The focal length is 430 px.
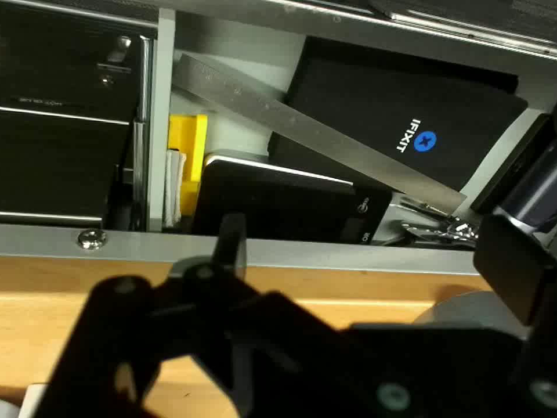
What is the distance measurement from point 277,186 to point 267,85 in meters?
0.091

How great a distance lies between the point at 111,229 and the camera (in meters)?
0.384

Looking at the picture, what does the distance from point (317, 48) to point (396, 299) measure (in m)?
0.226

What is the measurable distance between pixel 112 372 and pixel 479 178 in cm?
47.1

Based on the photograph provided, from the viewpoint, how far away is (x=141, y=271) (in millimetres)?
344

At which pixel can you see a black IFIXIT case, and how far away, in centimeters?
(378,93), 36.1 centimeters

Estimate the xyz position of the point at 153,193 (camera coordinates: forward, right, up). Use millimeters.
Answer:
(373, -109, 14)

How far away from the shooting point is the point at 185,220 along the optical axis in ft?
1.333

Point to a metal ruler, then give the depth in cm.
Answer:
(284, 118), 36.9 cm

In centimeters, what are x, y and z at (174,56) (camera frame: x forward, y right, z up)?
(35.1, -8.5, 12.5)

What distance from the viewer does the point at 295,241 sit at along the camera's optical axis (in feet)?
1.352

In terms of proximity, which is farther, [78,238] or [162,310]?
[78,238]

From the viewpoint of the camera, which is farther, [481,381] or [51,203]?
[51,203]

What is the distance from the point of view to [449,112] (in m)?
0.374

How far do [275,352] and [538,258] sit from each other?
0.293 ft

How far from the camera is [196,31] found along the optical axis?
34.5 centimetres

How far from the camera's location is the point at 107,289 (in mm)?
105

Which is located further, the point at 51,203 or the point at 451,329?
the point at 51,203

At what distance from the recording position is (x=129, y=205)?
39.5 cm
